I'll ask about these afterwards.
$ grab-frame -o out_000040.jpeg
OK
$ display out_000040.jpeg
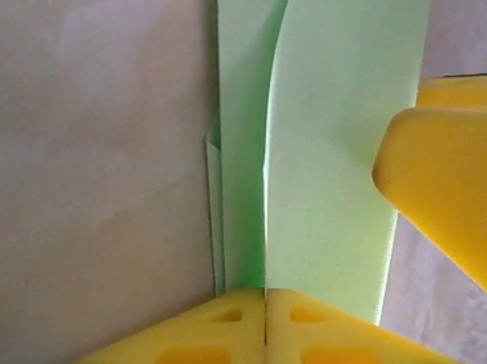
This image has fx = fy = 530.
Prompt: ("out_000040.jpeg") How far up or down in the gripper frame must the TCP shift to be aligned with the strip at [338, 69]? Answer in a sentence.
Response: Go 39 millimeters up.

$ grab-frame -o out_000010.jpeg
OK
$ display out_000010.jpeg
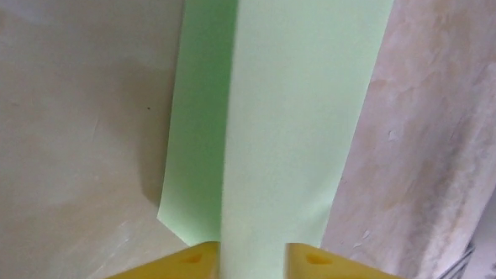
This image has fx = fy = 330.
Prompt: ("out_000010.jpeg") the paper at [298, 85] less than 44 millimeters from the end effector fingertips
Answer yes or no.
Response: no

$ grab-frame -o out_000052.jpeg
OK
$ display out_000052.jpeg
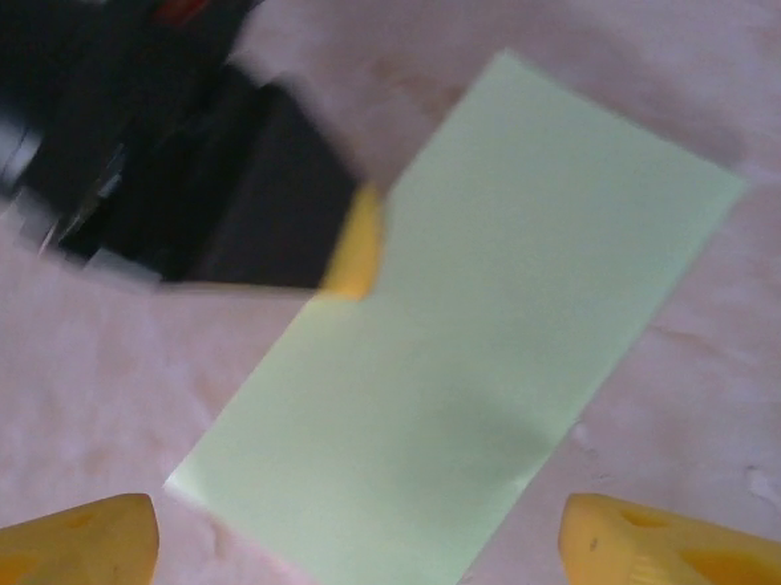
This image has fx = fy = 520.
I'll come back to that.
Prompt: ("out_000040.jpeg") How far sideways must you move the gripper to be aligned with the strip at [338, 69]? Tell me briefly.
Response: 13 millimeters right, roughly.

